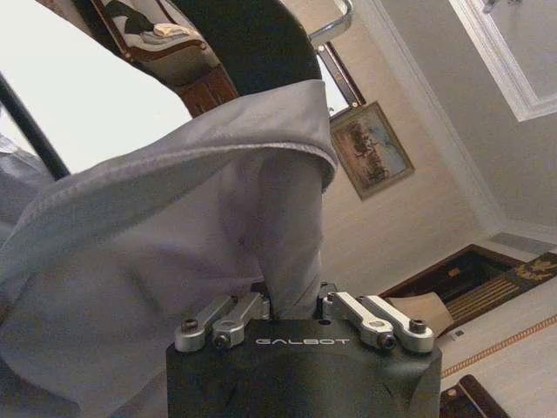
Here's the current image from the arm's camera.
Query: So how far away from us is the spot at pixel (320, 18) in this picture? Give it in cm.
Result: Looks like 345.9 cm.
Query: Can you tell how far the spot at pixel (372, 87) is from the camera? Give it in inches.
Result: Depth: 137.6 in.
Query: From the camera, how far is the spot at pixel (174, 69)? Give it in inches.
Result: Its depth is about 124.2 in.
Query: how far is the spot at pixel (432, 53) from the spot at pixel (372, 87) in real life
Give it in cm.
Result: ~63.2 cm
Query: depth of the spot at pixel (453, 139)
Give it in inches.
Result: It's roughly 136.9 in from the lens.
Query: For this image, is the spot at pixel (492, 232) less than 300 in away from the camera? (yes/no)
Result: Yes.
